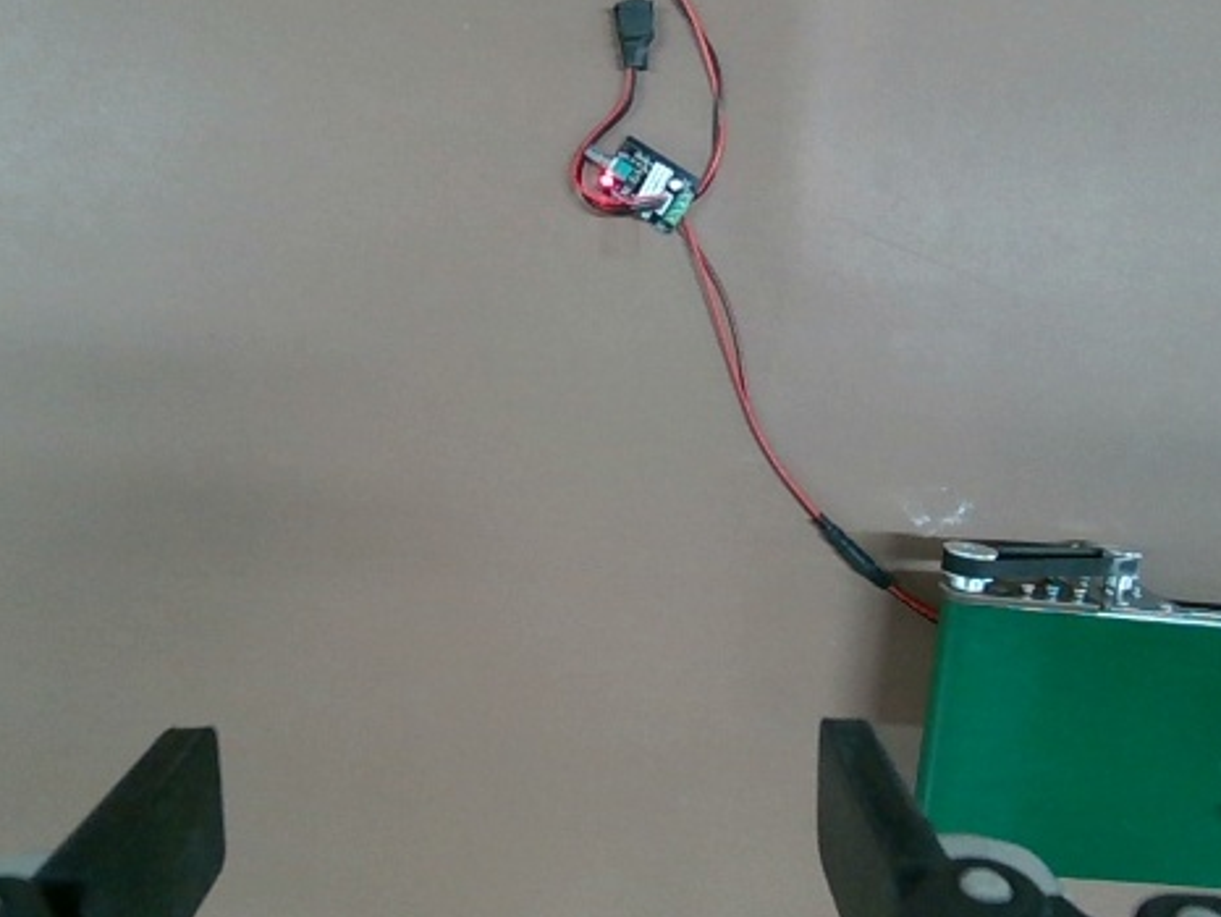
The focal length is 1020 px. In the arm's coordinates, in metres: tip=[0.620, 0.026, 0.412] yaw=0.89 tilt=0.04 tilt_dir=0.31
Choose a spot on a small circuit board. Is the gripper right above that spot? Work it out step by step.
Small circuit board: at (643, 182)
Going straight down, the gripper lands at: (549, 391)
Error right in the picture ~ 0.055 m
Error up in the picture ~ 0.117 m
Picture right, in the arm's axes = (cos(yaw), sin(yaw)) = (cos(0.89), sin(0.89)) = (0.629, 0.777)
Picture up, in the arm's axes = (-sin(yaw), cos(yaw)) = (-0.777, 0.629)
Move = error right * picture right + error up * picture up = 0.055 * (0.629, 0.777) + 0.117 * (-0.777, 0.629) = (-0.056, 0.116) m
Target = tip + move = (0.620, 0.026) + (-0.056, 0.116) = (0.564, 0.142) m
Distance to move = sqrt((-0.056)**2 + 0.116**2) = 0.129 m
Lined up (within 0.02 m)? 0.129 >= 0.02, so no
